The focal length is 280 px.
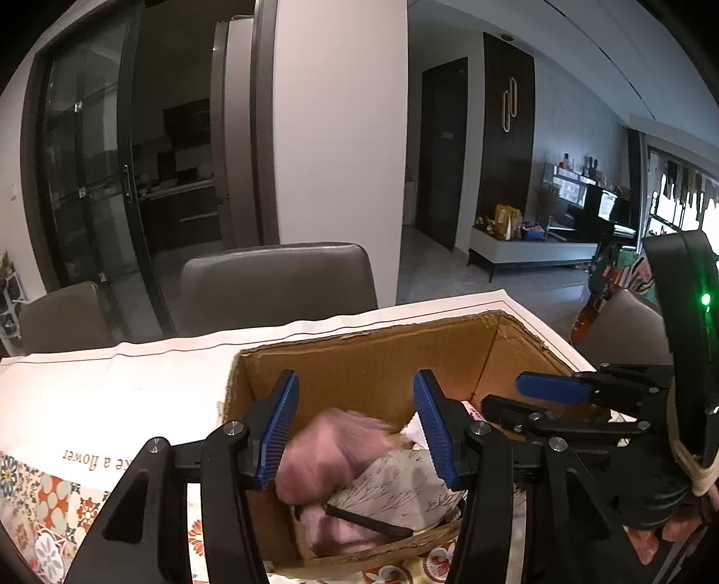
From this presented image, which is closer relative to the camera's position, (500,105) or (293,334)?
(293,334)

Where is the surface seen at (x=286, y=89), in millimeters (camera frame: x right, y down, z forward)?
(-279, -873, 838)

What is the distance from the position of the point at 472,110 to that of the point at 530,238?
4.143 feet

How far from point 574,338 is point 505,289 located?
3.295 ft

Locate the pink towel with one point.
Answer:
(333, 454)

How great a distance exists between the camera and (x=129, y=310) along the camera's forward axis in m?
1.222

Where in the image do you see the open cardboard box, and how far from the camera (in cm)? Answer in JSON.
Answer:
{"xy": [369, 360], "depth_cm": 21.2}

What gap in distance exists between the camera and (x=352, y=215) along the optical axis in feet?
3.989

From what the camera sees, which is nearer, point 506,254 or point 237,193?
point 237,193

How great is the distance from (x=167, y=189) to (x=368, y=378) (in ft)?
11.054

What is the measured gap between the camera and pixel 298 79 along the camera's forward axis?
824mm

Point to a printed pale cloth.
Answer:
[400, 490]

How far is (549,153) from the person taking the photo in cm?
201.5

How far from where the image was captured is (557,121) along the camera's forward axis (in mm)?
1823

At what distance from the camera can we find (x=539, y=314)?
5.826 feet

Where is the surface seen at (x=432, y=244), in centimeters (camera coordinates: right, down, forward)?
(84.8, -68.0, 292.0)

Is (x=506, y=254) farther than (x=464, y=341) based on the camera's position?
Yes

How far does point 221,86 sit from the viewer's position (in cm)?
90.1

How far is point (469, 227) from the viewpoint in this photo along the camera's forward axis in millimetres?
2346

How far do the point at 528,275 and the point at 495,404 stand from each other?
108.13 inches
